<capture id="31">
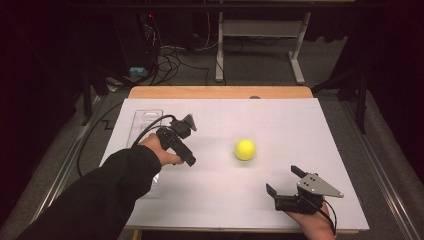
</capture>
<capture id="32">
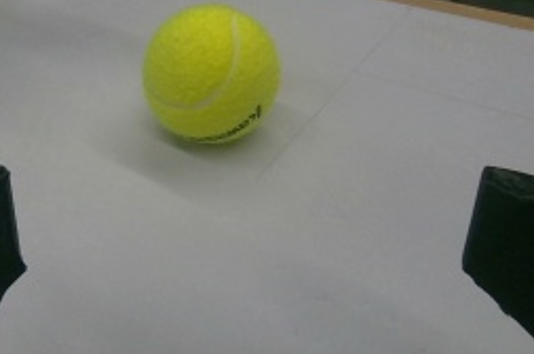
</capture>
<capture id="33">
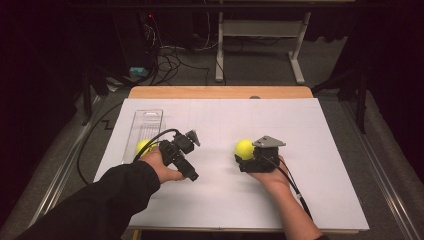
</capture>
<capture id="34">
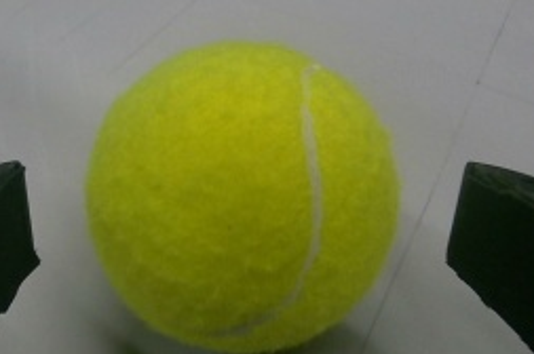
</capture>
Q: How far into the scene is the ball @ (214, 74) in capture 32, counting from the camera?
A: 19.2 centimetres, roughly.
